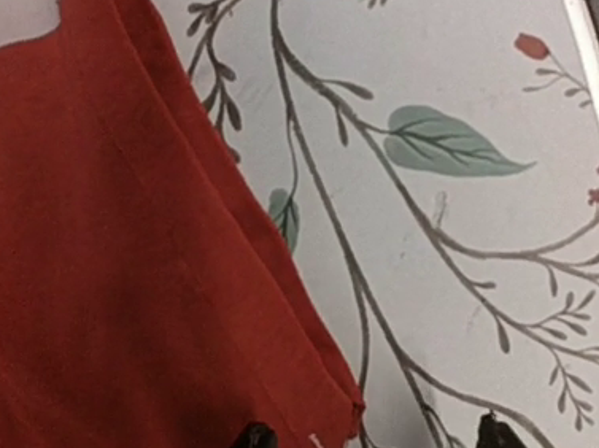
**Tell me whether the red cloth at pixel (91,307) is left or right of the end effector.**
I'd say left.

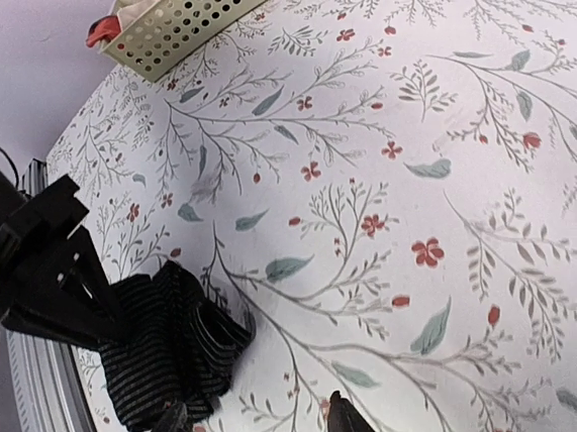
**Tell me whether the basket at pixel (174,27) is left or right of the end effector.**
I'd say left.

